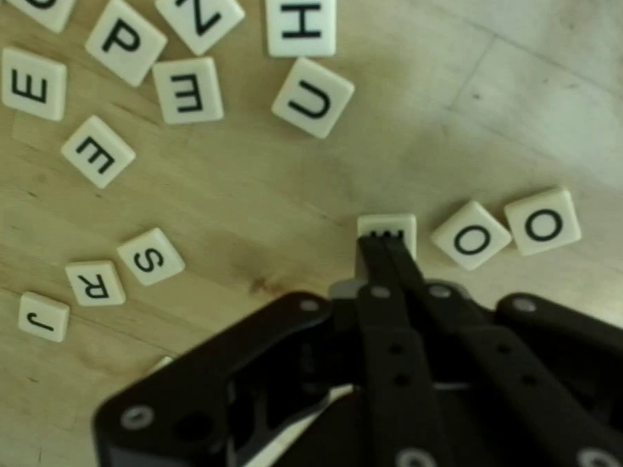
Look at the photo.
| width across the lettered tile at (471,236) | 2 centimetres. |
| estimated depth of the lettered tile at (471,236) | 17 centimetres. |
